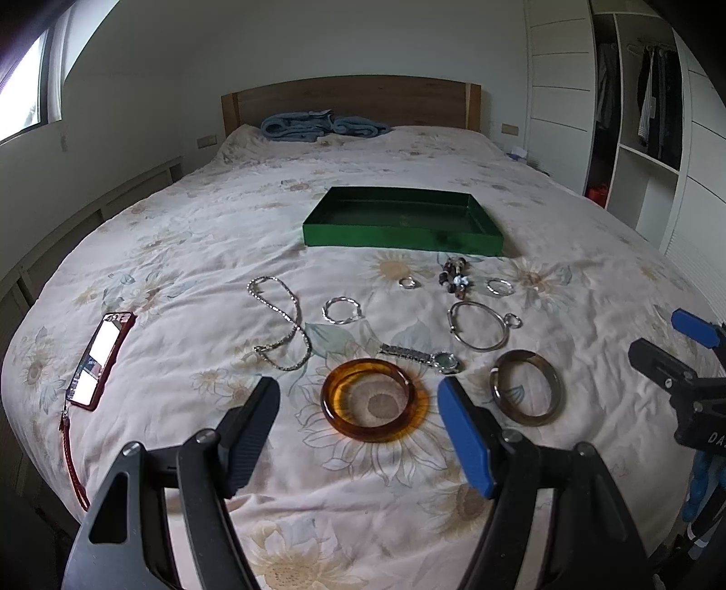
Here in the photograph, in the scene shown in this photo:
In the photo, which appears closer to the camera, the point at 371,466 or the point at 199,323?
the point at 371,466

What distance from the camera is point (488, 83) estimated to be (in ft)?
4.706

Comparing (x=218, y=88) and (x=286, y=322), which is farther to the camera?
(x=218, y=88)

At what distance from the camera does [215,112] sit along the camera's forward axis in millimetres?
1484

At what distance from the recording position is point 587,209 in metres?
0.619

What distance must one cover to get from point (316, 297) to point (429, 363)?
0.150m

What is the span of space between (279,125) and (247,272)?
1405 mm

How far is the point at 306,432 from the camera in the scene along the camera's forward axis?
0.640ft

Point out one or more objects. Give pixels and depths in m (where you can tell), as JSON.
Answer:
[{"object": "headboard", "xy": [354, 102], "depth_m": 1.523}, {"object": "darker bangle", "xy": [527, 387]}, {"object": "amber bangle", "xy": [375, 398]}, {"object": "chain necklace", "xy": [296, 322]}, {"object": "bedspread", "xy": [227, 236], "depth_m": 0.463}, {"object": "green tray", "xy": [402, 237], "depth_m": 0.384}]

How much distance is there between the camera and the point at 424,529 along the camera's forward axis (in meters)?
0.132

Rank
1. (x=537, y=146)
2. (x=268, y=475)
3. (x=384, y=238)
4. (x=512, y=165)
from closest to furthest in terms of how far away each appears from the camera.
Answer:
1. (x=268, y=475)
2. (x=384, y=238)
3. (x=512, y=165)
4. (x=537, y=146)

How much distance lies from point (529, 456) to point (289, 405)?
0.190 m

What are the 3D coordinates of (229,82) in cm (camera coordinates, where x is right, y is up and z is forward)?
(-92.5, 159.5, 135.2)

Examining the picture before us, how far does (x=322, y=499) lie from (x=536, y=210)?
0.698 metres

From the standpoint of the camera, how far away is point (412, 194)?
54.6 cm

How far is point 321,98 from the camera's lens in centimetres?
149.3

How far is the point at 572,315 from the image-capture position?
0.904 ft

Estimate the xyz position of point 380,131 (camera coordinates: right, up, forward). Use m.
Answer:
(0.127, 1.034, 1.426)
